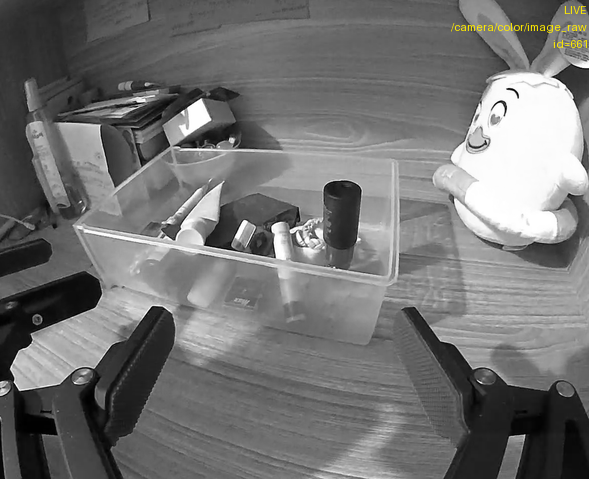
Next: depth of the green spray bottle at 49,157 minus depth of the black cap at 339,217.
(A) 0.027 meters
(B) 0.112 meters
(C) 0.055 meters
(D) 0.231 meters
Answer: B
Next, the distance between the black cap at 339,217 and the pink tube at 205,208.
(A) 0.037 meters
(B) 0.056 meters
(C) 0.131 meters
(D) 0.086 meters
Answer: C
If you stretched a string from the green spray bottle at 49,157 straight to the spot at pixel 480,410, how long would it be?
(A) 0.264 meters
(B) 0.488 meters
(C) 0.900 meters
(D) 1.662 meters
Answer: B
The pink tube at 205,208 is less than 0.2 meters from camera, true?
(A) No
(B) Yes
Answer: A
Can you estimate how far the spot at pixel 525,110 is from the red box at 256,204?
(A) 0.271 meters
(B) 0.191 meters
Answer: A
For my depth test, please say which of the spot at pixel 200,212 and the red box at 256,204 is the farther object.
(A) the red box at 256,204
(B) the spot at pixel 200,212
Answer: A
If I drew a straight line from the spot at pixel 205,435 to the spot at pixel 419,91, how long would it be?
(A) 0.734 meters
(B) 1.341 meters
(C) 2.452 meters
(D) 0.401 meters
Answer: D
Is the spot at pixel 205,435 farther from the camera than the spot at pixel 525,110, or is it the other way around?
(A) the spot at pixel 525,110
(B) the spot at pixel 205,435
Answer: A
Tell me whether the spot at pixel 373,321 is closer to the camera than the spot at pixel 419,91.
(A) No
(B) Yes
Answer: B
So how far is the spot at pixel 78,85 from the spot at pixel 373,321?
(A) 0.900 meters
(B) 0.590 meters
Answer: B
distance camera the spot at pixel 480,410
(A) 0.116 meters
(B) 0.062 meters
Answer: B
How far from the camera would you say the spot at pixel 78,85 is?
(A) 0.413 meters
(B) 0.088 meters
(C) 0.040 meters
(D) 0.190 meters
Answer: A
